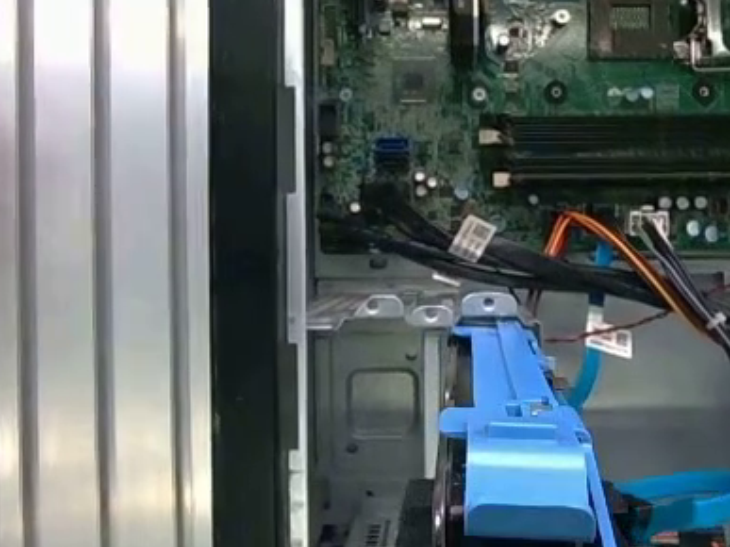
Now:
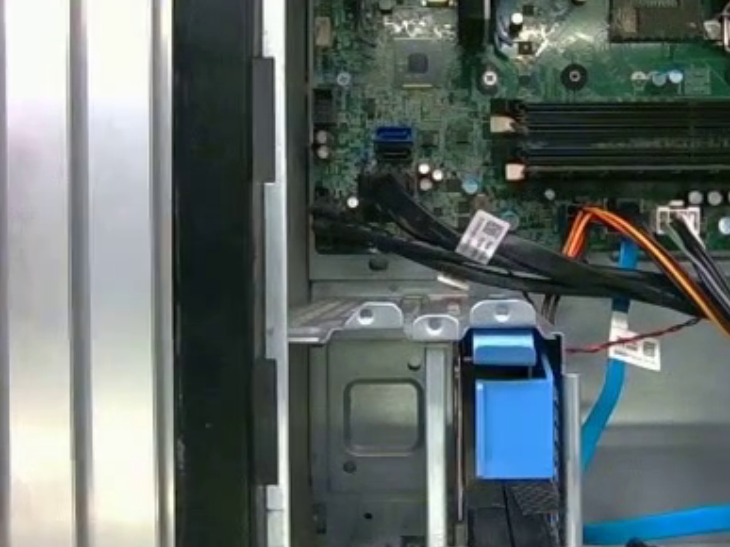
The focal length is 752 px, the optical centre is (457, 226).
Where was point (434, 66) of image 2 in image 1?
[429, 84]
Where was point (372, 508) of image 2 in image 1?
[373, 486]
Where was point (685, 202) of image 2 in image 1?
[655, 207]
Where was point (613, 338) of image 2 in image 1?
[590, 329]
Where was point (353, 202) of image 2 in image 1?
[356, 207]
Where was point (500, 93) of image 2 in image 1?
[489, 108]
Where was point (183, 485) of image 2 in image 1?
[219, 450]
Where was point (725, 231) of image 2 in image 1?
[693, 232]
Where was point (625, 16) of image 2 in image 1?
[602, 37]
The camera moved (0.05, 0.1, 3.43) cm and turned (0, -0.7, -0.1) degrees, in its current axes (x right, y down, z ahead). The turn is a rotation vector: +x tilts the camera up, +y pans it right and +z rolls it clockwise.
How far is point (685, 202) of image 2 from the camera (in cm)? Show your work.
Same point in image 1: (655, 207)
Lens distortion: small
Corrected for the turn = (655, 207) rotated by (0, 0.7, 0.1) degrees = (665, 207)
Shift in x = 665 - 685 = -20 px
Pixels from centre = 665 - 457 = 208 px
Depth = (focal length * move right - pixels from centre * move ahead) / shift = (752 * 0.05 - 208 * 3.43) / (-20) = (37.6 - 713.44) / (-20) = -675.84 / (-20) = 33.8 cm
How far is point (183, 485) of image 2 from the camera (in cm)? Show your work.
Same point in image 1: (219, 450)
Lens distortion: small
Corrected for the turn = (219, 450) rotated by (0, 0.7, 0.1) degrees = (229, 449)
Shift in x = 229 - 183 = 46 px
Pixels from centre = 229 - 457 = -228 px
Depth = (focal length * move right - pixels from centre * move ahead) / shift = (752 * 0.05 - (-228) * 3.43) / 46 = (37.6 - (-782.04)) / 46 = 819.64 / 46 = 17.8 cm
